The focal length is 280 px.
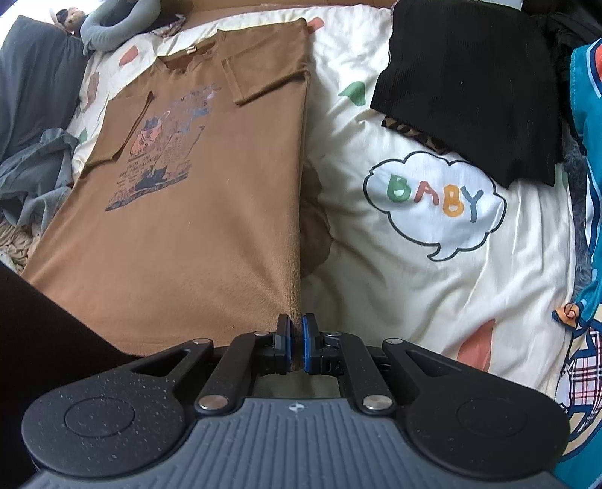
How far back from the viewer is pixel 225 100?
0.422m

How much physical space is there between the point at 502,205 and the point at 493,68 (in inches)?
7.14

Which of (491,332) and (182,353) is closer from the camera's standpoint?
(182,353)

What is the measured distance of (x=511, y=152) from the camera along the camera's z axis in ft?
0.796

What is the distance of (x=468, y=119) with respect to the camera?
25.9 cm

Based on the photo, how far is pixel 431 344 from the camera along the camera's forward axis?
259 millimetres

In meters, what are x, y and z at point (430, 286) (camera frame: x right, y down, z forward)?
(0.140, 0.033, 0.275)

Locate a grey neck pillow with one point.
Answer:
(112,22)

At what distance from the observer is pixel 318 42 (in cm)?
41.3

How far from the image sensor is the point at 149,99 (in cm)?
50.8

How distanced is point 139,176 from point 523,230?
59.3cm

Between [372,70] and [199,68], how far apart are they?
1.224 feet

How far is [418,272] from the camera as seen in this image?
0.924ft

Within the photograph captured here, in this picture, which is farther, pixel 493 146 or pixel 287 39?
pixel 287 39

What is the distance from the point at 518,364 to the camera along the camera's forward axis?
220 mm

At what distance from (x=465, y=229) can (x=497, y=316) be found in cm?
10.5

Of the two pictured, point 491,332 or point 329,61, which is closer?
point 491,332

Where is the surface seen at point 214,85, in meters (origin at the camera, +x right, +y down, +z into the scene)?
(-0.163, -0.327, 0.450)
